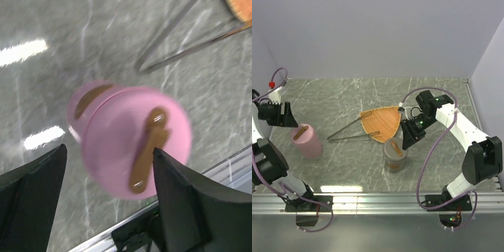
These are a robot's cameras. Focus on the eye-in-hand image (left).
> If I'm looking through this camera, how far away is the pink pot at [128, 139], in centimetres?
17.6 cm from the camera.
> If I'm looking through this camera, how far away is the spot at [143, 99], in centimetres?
17.4 cm from the camera.
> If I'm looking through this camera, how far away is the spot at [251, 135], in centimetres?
48.8 cm from the camera.
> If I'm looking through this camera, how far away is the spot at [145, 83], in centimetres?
34.9 cm from the camera.
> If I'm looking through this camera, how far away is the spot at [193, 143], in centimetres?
42.5 cm from the camera.
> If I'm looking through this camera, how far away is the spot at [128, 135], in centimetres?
17.5 cm from the camera.
